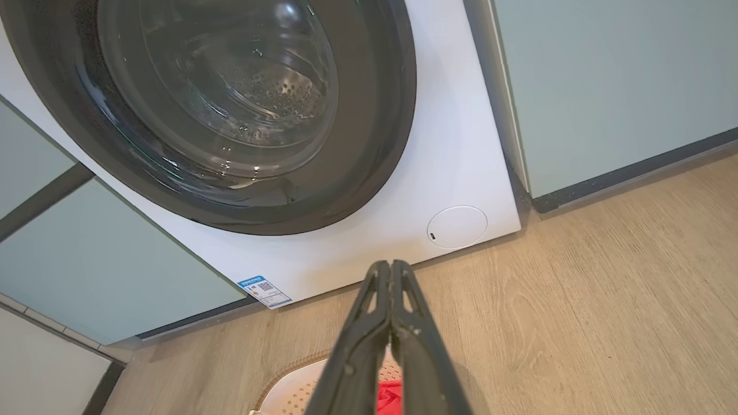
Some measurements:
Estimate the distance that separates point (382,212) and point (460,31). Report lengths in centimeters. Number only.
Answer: 29.2
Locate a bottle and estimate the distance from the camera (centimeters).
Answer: not in the image
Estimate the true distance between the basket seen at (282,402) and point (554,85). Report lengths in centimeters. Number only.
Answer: 58.3
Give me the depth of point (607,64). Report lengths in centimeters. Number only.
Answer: 40.9
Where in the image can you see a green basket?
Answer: not visible
